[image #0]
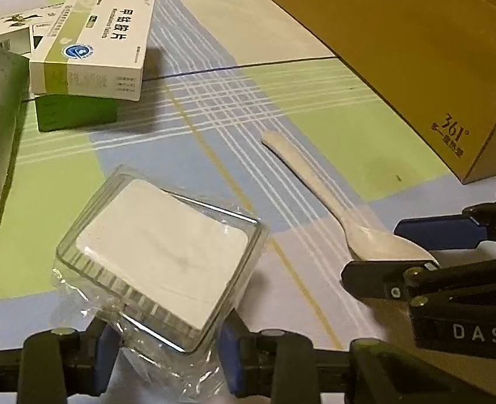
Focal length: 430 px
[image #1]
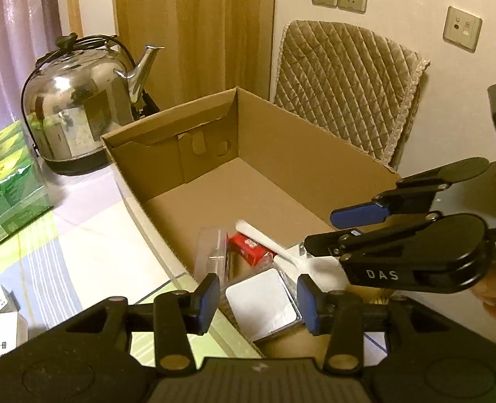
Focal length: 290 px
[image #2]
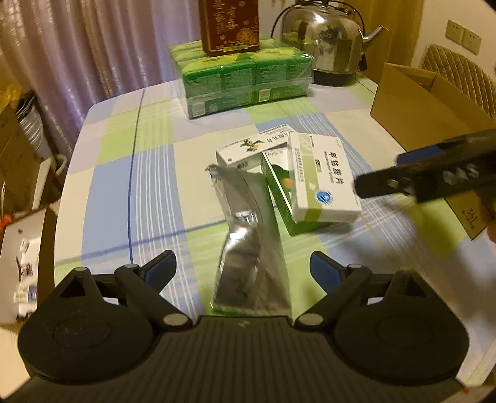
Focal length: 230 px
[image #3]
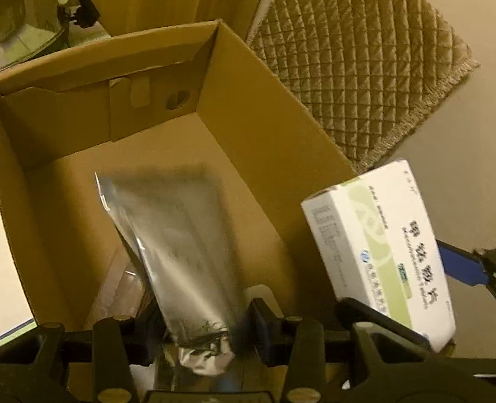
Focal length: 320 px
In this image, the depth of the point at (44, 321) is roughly 12 cm.
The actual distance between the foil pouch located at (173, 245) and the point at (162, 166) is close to 22 cm.
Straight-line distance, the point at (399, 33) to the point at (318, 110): 25 cm.
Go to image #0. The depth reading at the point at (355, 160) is 30 cm.
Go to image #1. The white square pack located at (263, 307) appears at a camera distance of 24 cm.
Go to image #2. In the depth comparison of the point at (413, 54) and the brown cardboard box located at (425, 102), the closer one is the brown cardboard box located at (425, 102).
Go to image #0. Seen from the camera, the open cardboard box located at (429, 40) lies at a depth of 30 cm.
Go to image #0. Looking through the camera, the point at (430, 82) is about 31 cm away.
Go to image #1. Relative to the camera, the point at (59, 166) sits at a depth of 44 cm.
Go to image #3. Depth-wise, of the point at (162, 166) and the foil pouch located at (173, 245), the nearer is the foil pouch located at (173, 245).
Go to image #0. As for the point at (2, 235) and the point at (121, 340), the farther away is the point at (2, 235).
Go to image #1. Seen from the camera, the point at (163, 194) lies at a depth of 42 cm.
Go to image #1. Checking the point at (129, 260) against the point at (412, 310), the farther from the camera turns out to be the point at (129, 260).
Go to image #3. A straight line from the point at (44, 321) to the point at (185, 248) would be 8 cm long.
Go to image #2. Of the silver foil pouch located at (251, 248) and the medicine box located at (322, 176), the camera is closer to the silver foil pouch.
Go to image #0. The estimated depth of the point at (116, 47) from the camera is 25 cm.
